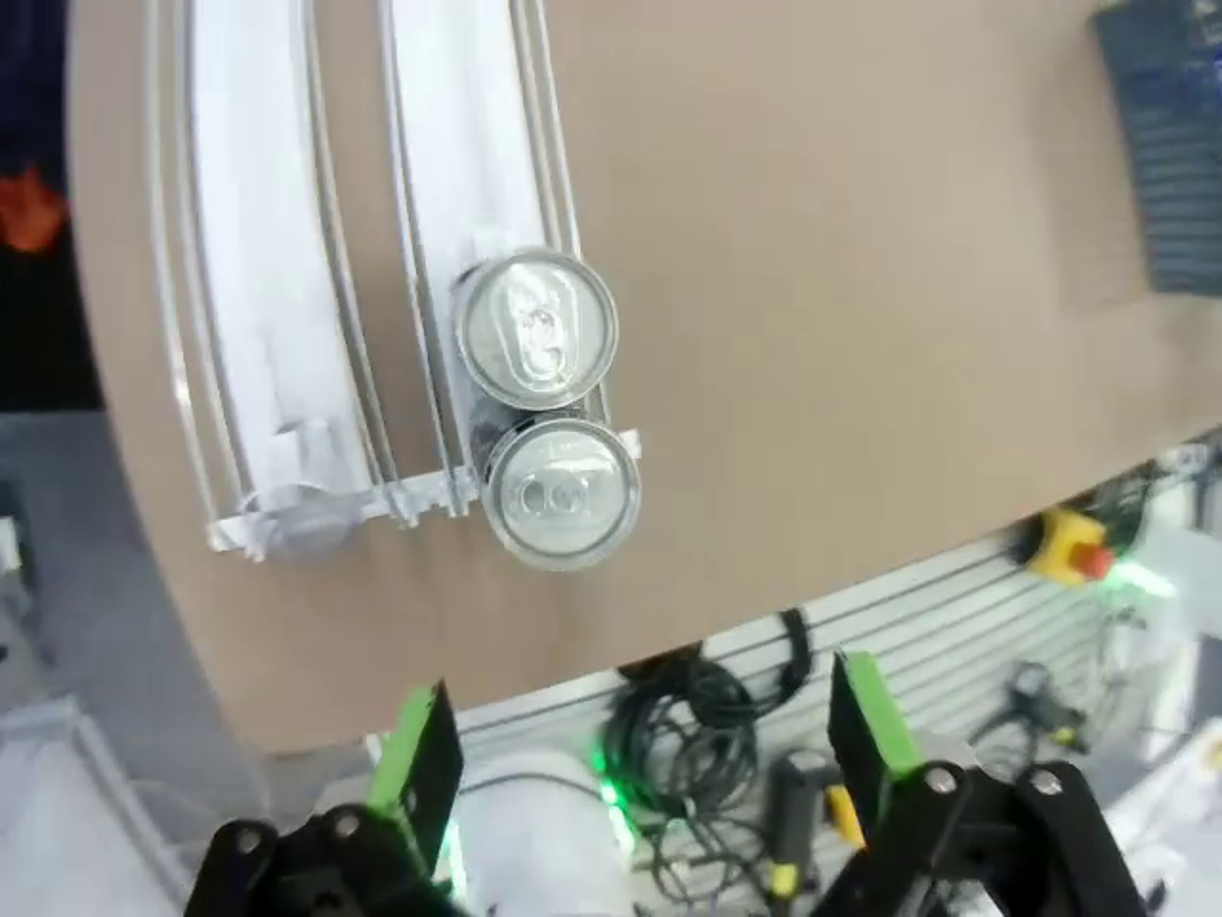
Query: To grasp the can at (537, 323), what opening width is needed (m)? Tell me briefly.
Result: To grasp the can at (537, 323), the gripper must open about 0.05 m.
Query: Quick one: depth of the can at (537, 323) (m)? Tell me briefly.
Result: Relative to the camera, the can at (537, 323) sits at a depth of 0.22 m.
